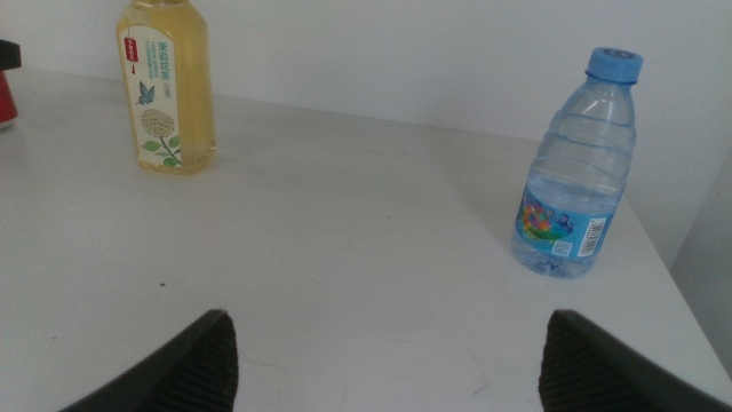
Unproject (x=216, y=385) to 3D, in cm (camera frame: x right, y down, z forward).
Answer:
(-3.0, 3.5, 10.3)

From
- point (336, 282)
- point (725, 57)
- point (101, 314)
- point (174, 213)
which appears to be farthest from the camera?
point (725, 57)

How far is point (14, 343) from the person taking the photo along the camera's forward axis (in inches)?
11.69

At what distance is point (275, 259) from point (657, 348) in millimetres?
270

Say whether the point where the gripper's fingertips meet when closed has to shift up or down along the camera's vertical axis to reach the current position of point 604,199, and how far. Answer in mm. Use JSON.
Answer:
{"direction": "up", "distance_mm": 36}

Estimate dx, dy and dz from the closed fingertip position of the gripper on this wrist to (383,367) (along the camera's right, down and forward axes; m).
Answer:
(0.004, 0.065, 0.191)

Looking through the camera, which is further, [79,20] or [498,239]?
[79,20]

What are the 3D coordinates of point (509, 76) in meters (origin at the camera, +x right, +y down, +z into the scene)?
(0.163, -0.148, 0.589)

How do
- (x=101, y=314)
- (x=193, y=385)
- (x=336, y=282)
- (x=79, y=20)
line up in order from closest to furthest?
1. (x=193, y=385)
2. (x=101, y=314)
3. (x=336, y=282)
4. (x=79, y=20)

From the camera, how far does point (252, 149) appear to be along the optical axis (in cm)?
53.8

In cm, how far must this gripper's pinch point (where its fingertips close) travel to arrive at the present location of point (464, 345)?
22.8

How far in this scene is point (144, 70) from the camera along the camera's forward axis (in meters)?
0.408

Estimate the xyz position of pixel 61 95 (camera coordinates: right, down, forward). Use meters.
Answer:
(-0.349, -0.127, 0.596)

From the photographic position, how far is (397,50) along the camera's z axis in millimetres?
591

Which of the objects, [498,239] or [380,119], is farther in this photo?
[380,119]

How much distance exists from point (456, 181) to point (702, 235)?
1.081 feet

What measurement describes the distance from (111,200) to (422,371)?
29.2cm

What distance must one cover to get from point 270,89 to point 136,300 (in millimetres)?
363

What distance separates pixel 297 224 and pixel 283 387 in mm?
163

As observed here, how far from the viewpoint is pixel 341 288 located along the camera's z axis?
366mm

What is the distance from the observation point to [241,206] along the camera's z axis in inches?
17.47

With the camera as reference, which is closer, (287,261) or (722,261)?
(287,261)

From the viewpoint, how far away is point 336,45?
596 millimetres

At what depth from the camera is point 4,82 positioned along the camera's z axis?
19.42 inches

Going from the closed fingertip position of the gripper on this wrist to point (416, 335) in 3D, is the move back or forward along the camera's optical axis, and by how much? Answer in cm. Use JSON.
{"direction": "forward", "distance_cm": 21.6}

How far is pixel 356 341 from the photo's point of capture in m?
0.325

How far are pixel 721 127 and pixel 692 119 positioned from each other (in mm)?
33
